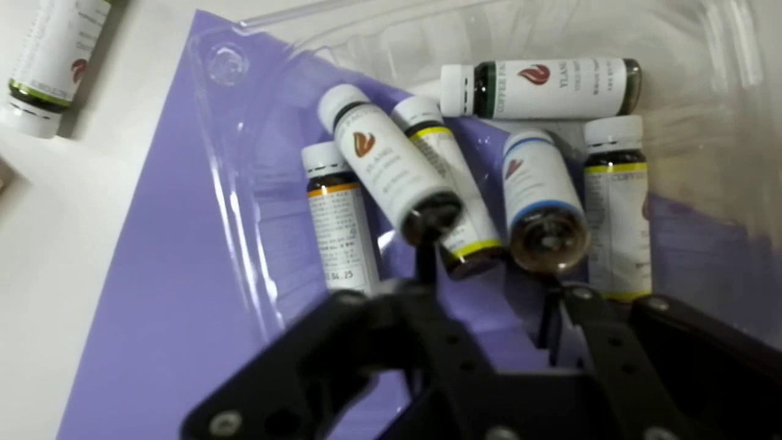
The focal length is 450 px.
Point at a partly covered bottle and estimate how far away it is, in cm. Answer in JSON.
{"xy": [582, 87], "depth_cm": 17.9}
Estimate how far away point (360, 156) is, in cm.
17.7
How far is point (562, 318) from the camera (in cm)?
12.4
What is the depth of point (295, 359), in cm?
9.6
